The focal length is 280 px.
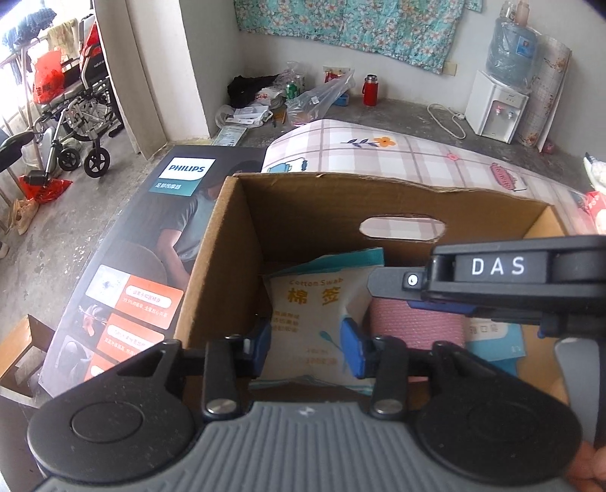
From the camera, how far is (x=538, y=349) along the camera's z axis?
188mm

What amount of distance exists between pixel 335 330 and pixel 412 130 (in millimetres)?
1461

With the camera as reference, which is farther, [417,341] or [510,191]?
[510,191]

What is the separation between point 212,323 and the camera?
0.573 ft

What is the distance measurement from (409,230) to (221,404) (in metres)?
0.237

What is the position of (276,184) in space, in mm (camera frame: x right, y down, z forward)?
(-27, -58, 224)

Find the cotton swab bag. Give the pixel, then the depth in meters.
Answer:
(311, 303), 0.228 meters

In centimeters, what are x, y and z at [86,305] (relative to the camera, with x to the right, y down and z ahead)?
(-32.9, 7.2, 31.9)

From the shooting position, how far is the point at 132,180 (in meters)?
1.224

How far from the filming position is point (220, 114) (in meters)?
1.396

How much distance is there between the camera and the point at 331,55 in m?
1.415

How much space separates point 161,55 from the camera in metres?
1.055

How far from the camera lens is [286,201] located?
23.7 cm

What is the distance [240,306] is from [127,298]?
8.58 inches

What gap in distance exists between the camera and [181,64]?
1106 mm

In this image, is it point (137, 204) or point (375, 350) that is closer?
point (375, 350)

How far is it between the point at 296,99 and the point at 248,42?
2.025 ft

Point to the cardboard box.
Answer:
(212, 242)

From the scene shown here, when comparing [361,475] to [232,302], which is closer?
[361,475]
